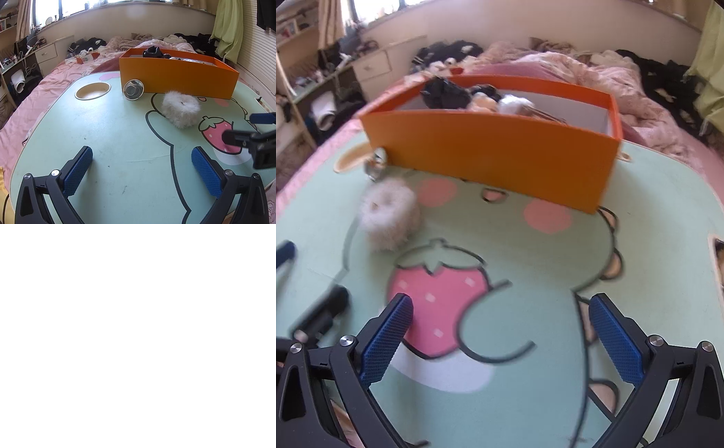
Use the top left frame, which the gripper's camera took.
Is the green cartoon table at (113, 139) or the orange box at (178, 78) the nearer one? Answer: The green cartoon table.
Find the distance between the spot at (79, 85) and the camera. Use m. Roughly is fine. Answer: 0.26 m.
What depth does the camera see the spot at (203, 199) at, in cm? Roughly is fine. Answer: 7 cm.
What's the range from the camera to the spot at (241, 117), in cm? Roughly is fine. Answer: 16 cm.
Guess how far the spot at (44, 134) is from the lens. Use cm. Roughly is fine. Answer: 13 cm.
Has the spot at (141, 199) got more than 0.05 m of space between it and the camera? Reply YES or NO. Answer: YES.
